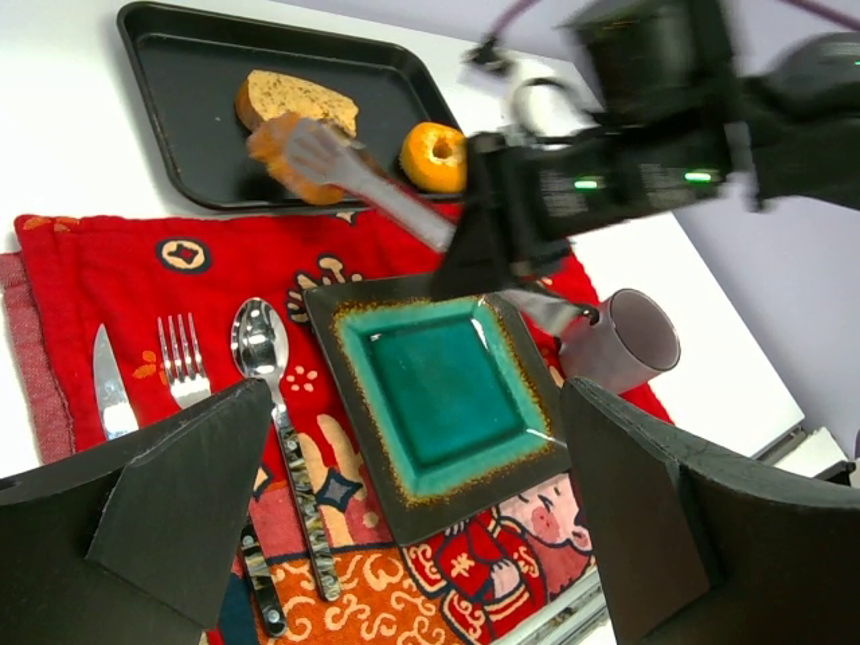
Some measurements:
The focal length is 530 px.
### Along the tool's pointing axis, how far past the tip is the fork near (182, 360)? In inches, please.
Approx. 4.9 in.

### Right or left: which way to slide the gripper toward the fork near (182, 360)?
My answer: left.

